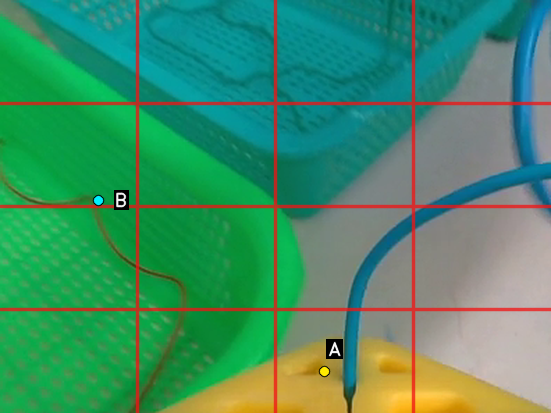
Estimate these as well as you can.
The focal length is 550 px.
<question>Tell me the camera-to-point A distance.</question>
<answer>8.1 cm</answer>
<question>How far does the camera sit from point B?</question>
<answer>35.4 cm</answer>
